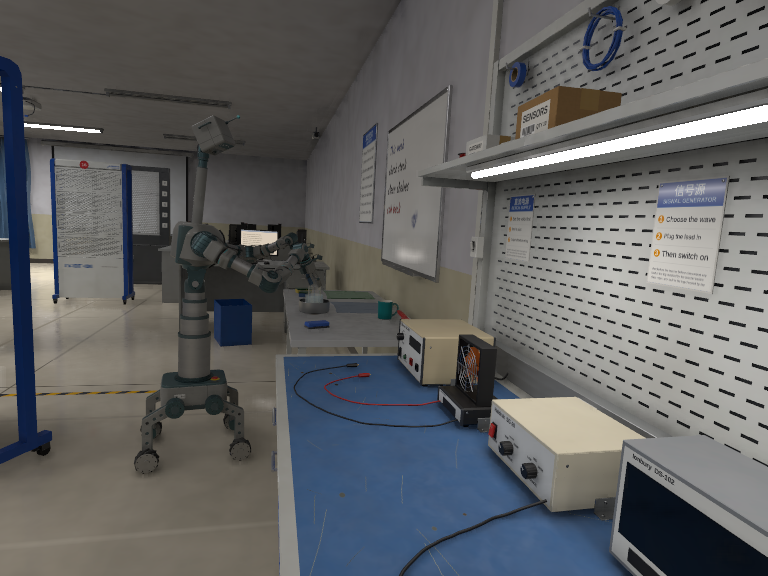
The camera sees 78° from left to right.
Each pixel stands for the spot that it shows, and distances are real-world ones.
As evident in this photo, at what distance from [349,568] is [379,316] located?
1914 millimetres

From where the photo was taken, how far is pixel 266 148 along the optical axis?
392.86 inches

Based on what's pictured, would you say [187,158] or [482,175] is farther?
[187,158]

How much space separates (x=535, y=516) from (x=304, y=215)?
448.98 inches

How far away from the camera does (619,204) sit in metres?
1.091

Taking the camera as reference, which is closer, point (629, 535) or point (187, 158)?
point (629, 535)

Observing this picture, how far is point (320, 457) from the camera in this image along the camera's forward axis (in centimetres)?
94.1

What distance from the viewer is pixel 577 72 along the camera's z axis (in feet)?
4.081

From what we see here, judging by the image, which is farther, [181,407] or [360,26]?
[360,26]

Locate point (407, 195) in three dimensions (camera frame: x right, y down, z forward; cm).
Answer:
(13.8, -54.2, 279.8)

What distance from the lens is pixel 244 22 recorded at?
11.722 ft

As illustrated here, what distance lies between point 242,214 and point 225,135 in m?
9.492

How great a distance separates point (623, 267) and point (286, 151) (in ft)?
32.773

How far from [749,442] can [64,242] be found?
7303mm

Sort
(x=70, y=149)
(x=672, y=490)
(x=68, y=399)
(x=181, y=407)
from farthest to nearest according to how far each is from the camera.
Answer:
(x=70, y=149) → (x=68, y=399) → (x=181, y=407) → (x=672, y=490)

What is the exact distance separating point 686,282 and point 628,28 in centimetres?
59.4

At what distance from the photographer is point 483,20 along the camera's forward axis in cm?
184.7

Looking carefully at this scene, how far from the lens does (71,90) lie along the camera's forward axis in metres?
5.930

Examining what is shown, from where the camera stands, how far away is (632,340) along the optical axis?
1034 mm

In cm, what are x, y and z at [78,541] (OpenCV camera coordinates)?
(-116.7, 96.8, 182.5)

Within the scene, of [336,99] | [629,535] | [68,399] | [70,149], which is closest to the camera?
[629,535]

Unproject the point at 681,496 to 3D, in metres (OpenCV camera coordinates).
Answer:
(0.357, 0.250, 0.574)

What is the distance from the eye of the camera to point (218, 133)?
232.7 centimetres
